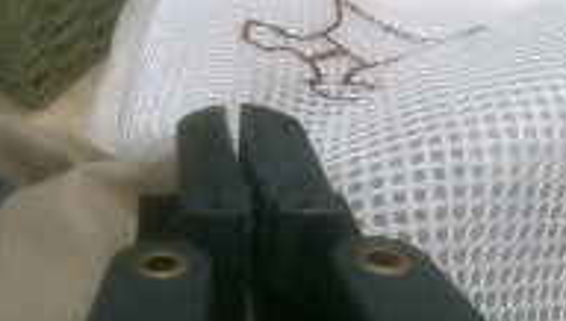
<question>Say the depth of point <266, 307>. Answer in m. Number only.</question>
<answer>0.083</answer>
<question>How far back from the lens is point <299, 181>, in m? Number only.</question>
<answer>0.086</answer>
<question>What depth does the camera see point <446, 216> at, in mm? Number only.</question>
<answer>130</answer>
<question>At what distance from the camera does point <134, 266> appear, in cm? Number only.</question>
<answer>6.9</answer>
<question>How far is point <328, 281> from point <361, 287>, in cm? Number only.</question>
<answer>0.5</answer>
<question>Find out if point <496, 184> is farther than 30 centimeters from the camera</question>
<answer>no</answer>
